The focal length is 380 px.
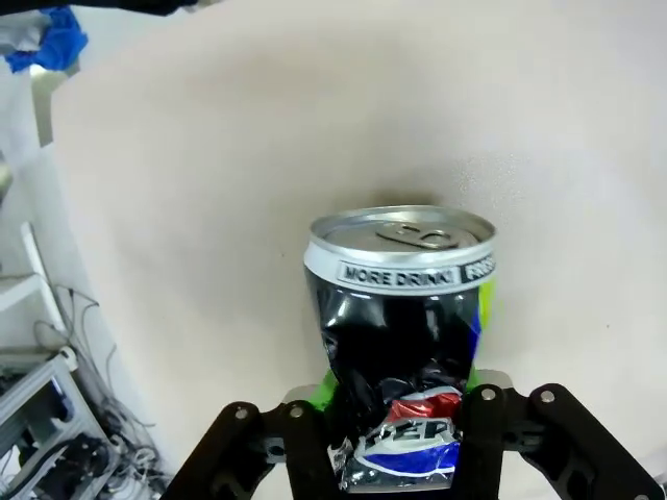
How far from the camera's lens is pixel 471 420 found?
8.9 cm

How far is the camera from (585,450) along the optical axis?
0.071m

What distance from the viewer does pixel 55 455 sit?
108.6cm

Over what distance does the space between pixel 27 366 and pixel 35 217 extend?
68.7cm

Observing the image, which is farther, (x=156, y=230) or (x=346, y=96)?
(x=156, y=230)

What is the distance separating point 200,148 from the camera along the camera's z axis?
13.8 centimetres

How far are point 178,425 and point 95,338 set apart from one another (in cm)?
144.0

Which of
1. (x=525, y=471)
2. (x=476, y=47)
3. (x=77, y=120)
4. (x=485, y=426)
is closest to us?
(x=485, y=426)

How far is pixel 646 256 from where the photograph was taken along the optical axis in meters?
0.126

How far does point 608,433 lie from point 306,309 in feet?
0.390

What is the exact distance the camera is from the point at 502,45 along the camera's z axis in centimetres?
11.1

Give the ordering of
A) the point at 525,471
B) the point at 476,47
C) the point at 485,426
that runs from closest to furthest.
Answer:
the point at 485,426 < the point at 476,47 < the point at 525,471

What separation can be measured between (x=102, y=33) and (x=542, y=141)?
1.354 metres

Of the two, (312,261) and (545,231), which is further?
(545,231)

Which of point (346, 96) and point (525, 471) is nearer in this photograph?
point (346, 96)

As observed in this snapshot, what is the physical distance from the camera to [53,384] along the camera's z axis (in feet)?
3.907

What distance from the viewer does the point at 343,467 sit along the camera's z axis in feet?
0.326

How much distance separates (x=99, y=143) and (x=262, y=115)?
7.9 centimetres

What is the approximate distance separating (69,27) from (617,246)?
149.8 centimetres

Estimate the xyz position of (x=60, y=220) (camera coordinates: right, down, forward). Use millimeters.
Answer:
(-1034, -134, 1170)

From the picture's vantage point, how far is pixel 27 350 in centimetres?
139.3

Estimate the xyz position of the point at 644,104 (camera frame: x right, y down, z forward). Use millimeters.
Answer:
(127, -62, 107)

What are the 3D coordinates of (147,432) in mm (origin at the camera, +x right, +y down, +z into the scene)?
(-852, 811, 1454)
